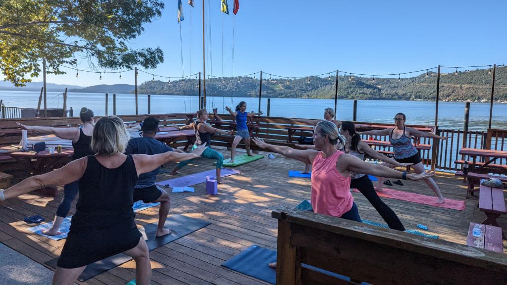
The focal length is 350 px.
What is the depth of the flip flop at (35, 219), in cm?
487.1
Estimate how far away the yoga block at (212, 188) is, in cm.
658.6
